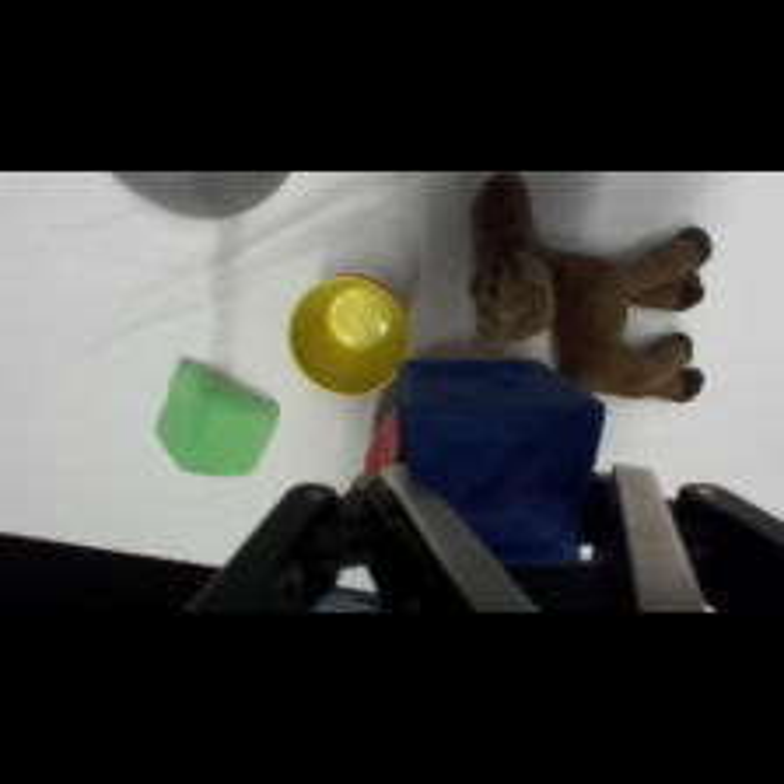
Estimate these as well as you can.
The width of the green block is 91 mm.
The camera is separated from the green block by 354 mm.
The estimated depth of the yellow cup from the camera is 358 mm.
